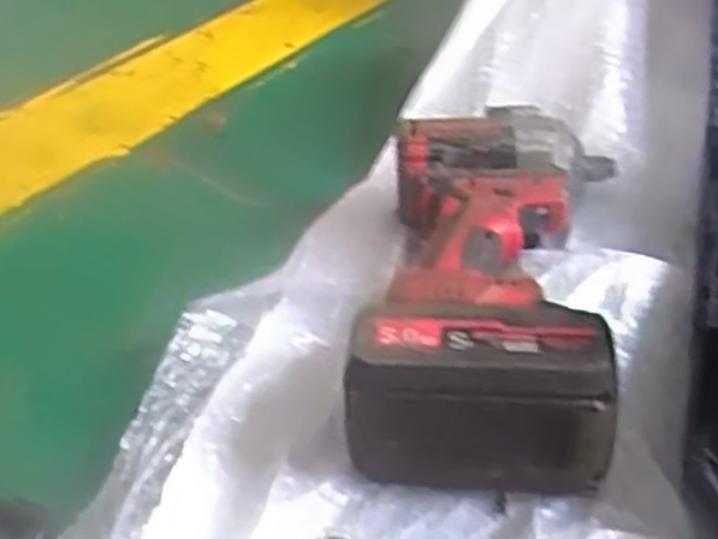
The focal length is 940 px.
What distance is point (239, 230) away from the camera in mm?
636

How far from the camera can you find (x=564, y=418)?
40.2 centimetres

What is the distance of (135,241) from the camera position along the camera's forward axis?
25.05 inches

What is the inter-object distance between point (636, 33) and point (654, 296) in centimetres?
26.3

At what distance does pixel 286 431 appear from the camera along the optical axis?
1.511ft

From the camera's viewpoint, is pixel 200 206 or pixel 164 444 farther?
pixel 200 206

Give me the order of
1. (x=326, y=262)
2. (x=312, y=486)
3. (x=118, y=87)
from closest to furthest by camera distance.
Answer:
(x=312, y=486), (x=326, y=262), (x=118, y=87)

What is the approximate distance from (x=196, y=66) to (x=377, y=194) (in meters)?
0.313

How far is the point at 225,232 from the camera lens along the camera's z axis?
634 mm

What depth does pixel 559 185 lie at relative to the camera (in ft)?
1.825

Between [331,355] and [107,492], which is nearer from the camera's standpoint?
[107,492]

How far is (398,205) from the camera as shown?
60.3 cm

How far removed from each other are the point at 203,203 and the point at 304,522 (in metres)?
0.294

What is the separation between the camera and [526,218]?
550 millimetres

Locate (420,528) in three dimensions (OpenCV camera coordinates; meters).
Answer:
(0.028, 0.118, 0.430)

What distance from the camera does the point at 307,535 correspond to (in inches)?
16.86

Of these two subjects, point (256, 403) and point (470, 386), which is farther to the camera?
point (256, 403)

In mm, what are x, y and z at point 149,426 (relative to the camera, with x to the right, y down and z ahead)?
(-102, 77, 463)

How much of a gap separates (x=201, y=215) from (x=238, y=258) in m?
0.057

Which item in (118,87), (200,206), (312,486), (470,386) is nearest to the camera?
(470,386)

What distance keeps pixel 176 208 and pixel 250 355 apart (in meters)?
0.182

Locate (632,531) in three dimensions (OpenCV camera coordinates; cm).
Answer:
(11.9, 11.4, 40.7)

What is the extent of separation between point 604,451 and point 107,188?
413 millimetres
